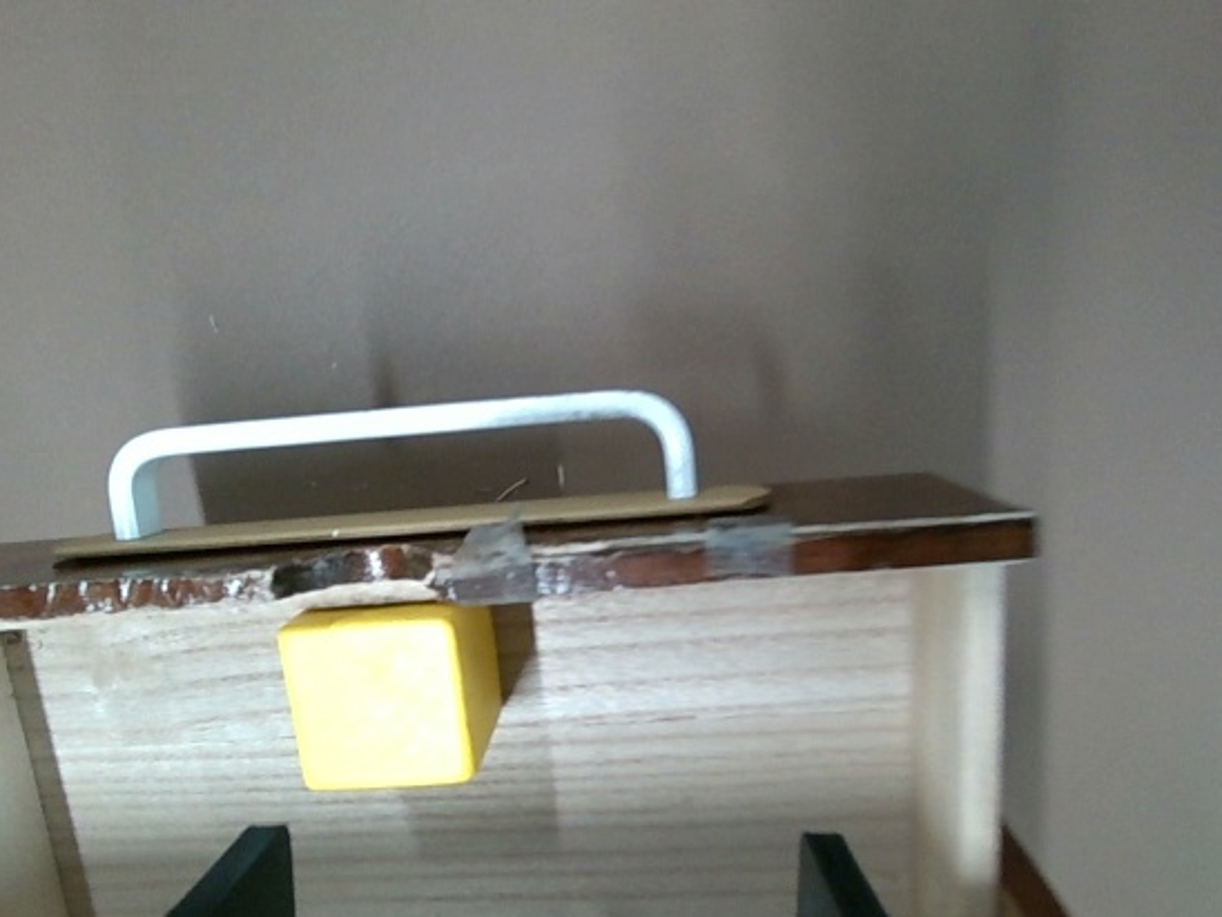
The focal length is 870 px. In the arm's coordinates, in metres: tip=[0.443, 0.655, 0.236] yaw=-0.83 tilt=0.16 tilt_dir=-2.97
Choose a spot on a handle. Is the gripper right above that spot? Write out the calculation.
Handle: pixel (137, 462)
Spot straight below the gripper: (604, 632)
Error right in the picture ≈ -0.130 m
Error up in the picture ≈ 0.061 m
Picture right, in the arm's axes = (cos(yaw), sin(yaw)) = (cos(-0.83), sin(-0.83)) = (0.675, -0.738)
Picture up, in the arm's axes = (-sin(yaw), cos(yaw)) = (0.738, 0.675)
Move = error right · picture right + error up · picture up = -0.130 · (0.675, -0.738) + 0.061 · (0.738, 0.675) = (-0.043, 0.137) m
Target = tip + move = (0.443, 0.655) + (-0.043, 0.137) = (0.400, 0.792) m
Length of the move = √((-0.043)² + 0.137²) = 0.144 m
Lined up (within 0.02 m)? 0.144 ≥ 0.02, so no
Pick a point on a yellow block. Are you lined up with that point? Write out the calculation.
Yellow block: pixel (393, 686)
Spot straight below the gripper: (604, 632)
Error right in the picture ≈ -0.053 m
Error up in the picture ≈ 0.003 m
Picture right, in the arm's axes = (cos(yaw), sin(yaw)) = (cos(-0.83), sin(-0.83)) = (0.675, -0.738)
Picture up, in the arm's axes = (-sin(yaw), cos(yaw)) = (0.738, 0.675)
Move = error right · picture right + error up · picture up = -0.053 · (0.675, -0.738) + 0.003 · (0.738, 0.675) = (-0.034, 0.041) m
Target = tip + move = (0.443, 0.655) + (-0.034, 0.041) = (0.409, 0.696) m
Length of the move = √((-0.034)² + 0.041²) = 0.053 m
Lined up (within 0.02 m)? 0.053 ≥ 0.02, so no
